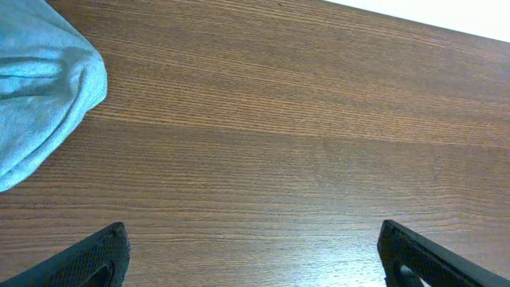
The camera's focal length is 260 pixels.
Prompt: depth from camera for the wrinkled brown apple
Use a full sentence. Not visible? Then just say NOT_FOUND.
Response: NOT_FOUND

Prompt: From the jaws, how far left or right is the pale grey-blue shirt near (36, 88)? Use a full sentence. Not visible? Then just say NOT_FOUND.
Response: Measured left/right from the fingertips, the pale grey-blue shirt near (36, 88) sits 170 millimetres left.

